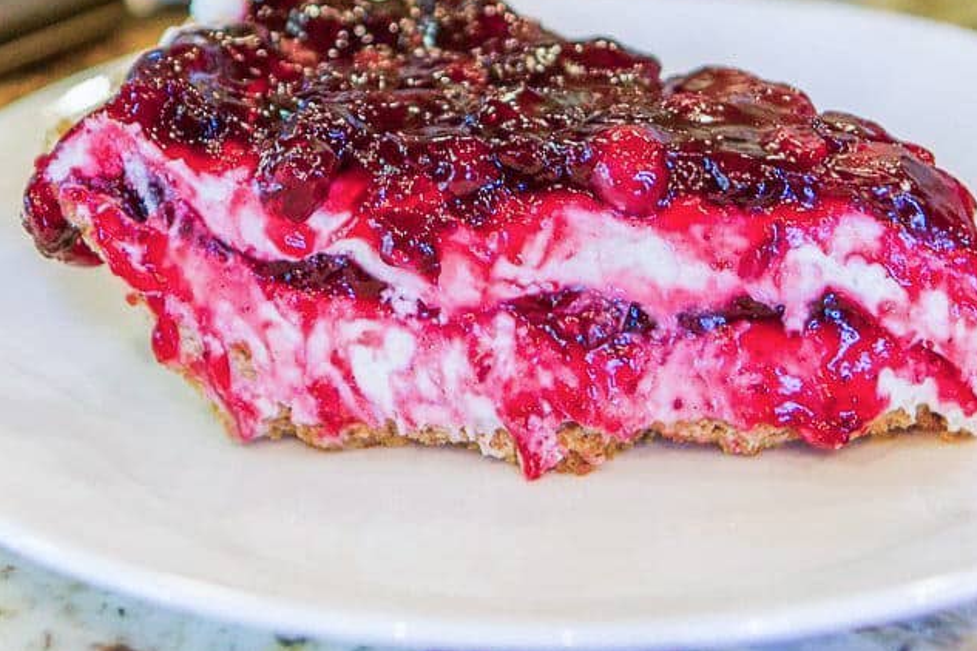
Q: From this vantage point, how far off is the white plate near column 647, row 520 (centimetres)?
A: roughly 35.6cm
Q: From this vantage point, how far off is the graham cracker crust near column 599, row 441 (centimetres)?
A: roughly 37.0cm
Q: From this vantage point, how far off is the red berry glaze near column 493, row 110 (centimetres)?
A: roughly 37.5cm
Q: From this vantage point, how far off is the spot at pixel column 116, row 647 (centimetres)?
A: roughly 34.7cm
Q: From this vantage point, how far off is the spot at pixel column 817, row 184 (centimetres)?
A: roughly 36.4cm
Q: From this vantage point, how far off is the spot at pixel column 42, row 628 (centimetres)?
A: roughly 35.0cm
